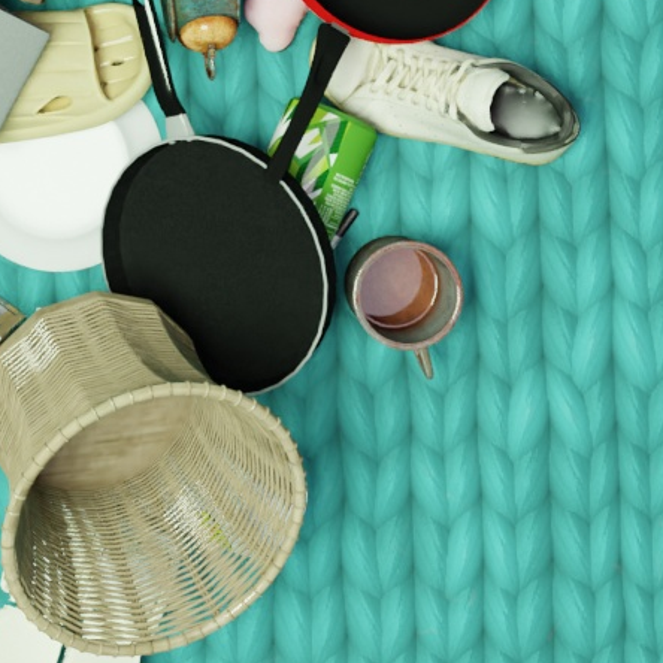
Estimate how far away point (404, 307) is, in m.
1.121
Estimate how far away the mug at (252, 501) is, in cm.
118.1
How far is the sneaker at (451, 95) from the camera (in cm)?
116.4
